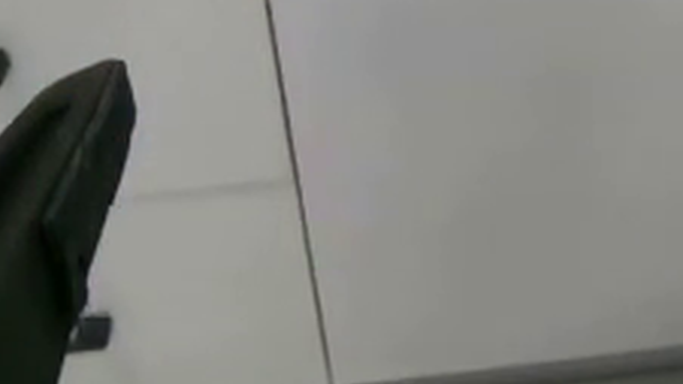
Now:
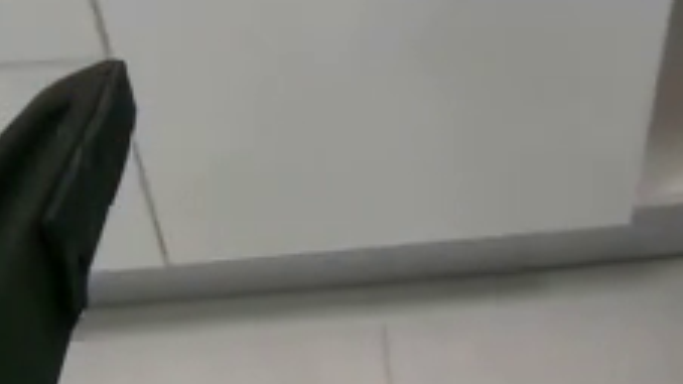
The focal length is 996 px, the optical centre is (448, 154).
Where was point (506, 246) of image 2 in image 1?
out of view
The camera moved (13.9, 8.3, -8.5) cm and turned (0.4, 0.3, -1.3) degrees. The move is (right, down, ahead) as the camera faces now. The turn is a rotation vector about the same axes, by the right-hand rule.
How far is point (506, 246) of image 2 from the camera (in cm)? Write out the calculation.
In image 1: out of view, so can't triangulate
Depth ~ 91.4 cm
